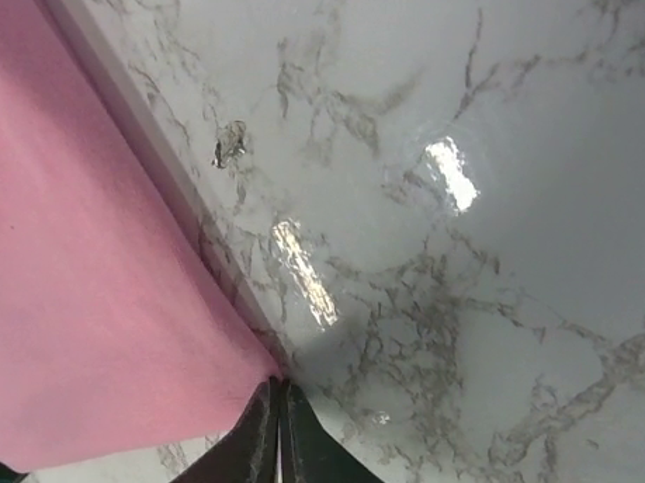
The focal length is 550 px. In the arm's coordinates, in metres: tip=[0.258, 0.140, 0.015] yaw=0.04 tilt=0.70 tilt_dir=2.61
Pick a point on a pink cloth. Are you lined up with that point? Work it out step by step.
Pink cloth: at (18, 254)
Where the gripper would land if lowered vertically: (290, 385)
Gap right in the picture ≈ -0.106 m
Gap up in the picture ≈ 0.018 m
Picture right, in the arm's axes = (cos(yaw), sin(yaw)) = (cos(0.04), sin(0.04)) = (0.999, 0.040)
Picture up, in the arm's axes = (-sin(yaw), cos(yaw)) = (-0.040, 0.999)
Move = gap right × picture right + gap up × picture up = -0.106 × (0.999, 0.040) + 0.018 × (-0.040, 0.999) = (-0.107, 0.014) m
New position = tip + move = (0.258, 0.140) + (-0.107, 0.014) = (0.151, 0.154) m
Distance to move = √((-0.107)² + 0.014²) = 0.108 m
Lined up (within 0.02 m)? 0.108 ≥ 0.02, so no
